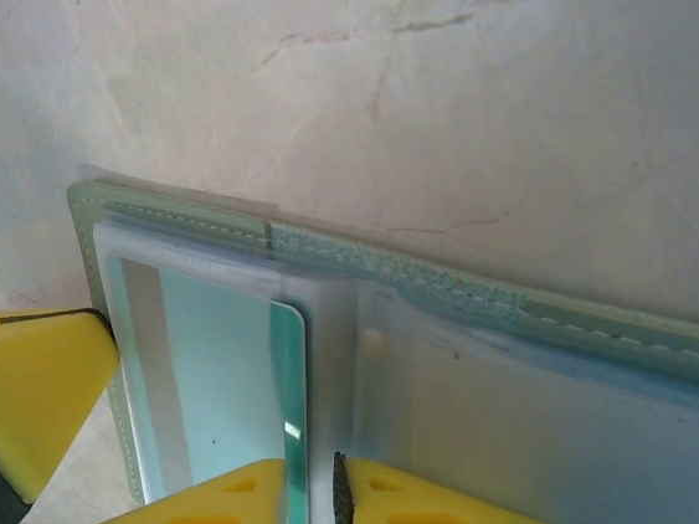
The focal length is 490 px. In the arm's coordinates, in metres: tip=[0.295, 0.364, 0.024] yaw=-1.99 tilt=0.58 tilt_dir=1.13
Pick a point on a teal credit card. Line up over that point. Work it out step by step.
Teal credit card: pixel (288, 374)
Going straight down, the gripper lands at: (319, 475)
Gap right in the picture: about -0.006 m
Gap up in the picture: about 0.021 m
Picture right, in the arm's axes = (cos(yaw), sin(yaw)) = (cos(-1.99), sin(-1.99)) = (-0.407, -0.913)
Picture up, in the arm's axes = (-sin(yaw), cos(yaw)) = (0.913, -0.407)
Move = gap right * picture right + gap up * picture up = -0.006 * (-0.407, -0.913) + 0.021 * (0.913, -0.407) = (0.022, -0.003) m
New position = tip + move = (0.295, 0.364) + (0.022, -0.003) = (0.317, 0.361) m
Length of the move = sqrt(0.022^2 + (-0.003)^2) = 0.022 m
Lined up already (within 0.02 m)? 0.022 >= 0.02, so no
